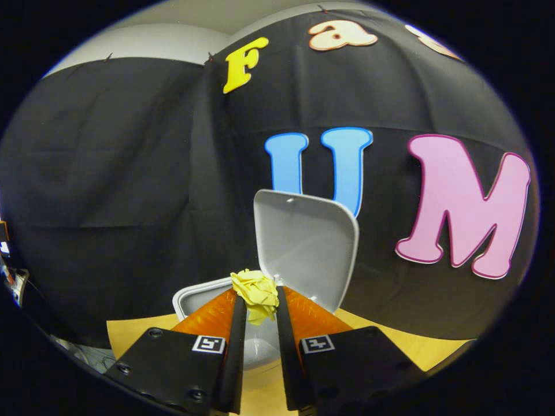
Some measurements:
[request] Roughly how far is point (339, 180) from the lid seen at (308, 248) in the actual scene? Give it in centimeters. Round it.
[reply] Around 27 centimeters.
